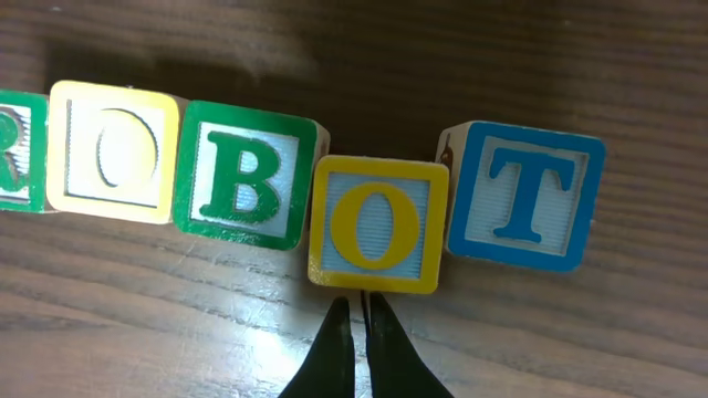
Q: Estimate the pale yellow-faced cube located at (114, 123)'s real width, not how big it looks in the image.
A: ~2.9cm.
